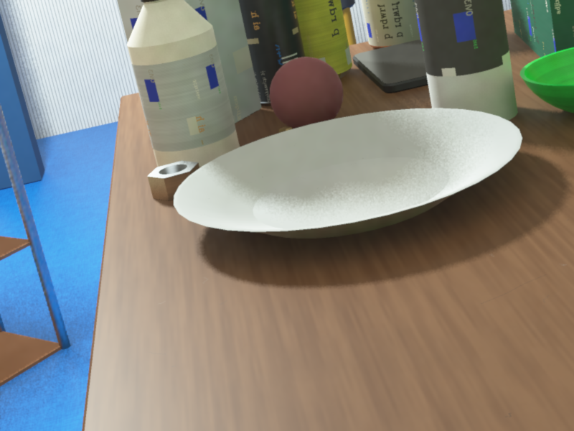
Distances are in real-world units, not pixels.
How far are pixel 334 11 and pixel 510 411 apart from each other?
626 millimetres

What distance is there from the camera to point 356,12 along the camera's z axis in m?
3.842

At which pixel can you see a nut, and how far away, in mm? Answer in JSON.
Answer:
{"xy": [170, 179], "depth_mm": 795}

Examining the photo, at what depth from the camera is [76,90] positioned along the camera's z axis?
3.825 m

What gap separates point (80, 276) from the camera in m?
2.529

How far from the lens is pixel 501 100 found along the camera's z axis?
811mm

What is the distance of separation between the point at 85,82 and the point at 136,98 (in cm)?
275.1

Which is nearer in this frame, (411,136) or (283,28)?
(411,136)

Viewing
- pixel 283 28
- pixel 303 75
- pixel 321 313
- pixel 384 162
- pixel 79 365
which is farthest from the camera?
pixel 79 365

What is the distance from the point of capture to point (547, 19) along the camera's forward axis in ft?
2.970

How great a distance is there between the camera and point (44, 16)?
3739 millimetres

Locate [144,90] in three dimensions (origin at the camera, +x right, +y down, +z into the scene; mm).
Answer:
(-105, -92, 857)

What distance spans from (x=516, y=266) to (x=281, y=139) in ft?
0.894

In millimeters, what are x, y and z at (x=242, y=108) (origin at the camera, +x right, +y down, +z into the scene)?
(-37, -90, 973)

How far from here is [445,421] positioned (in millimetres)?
455

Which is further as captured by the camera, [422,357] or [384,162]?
[384,162]

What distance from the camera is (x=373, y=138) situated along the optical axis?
0.800 m

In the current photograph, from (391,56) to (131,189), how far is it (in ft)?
1.040

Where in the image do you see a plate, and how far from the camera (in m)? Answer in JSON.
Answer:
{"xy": [348, 172], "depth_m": 0.766}
